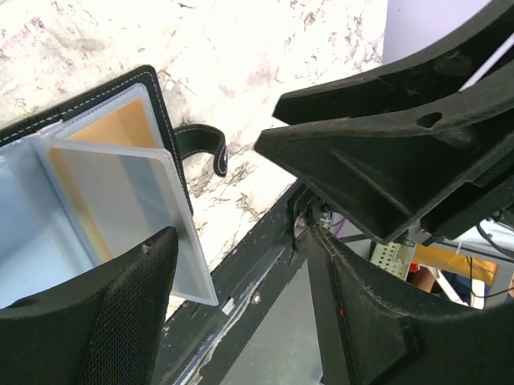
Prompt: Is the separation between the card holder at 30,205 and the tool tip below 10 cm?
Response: yes

